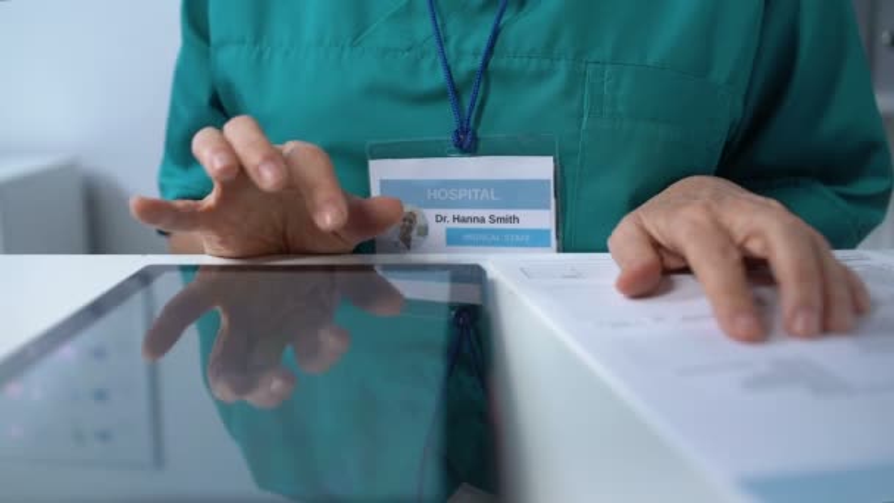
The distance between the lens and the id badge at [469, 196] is 57.0 centimeters.
